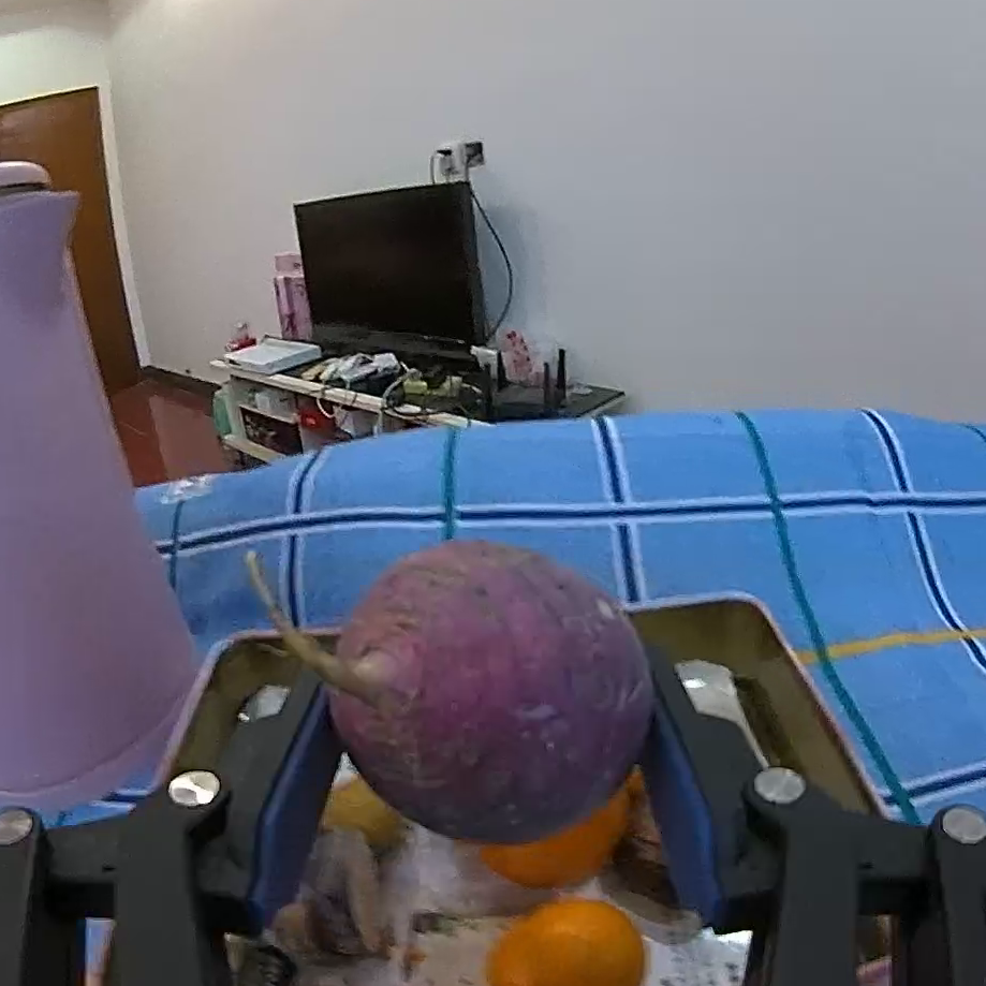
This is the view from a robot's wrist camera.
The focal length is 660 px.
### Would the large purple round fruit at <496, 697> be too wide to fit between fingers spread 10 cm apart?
No.

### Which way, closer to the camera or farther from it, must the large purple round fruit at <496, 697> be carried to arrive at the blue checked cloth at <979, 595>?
farther

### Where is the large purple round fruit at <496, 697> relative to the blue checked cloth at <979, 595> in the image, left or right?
left

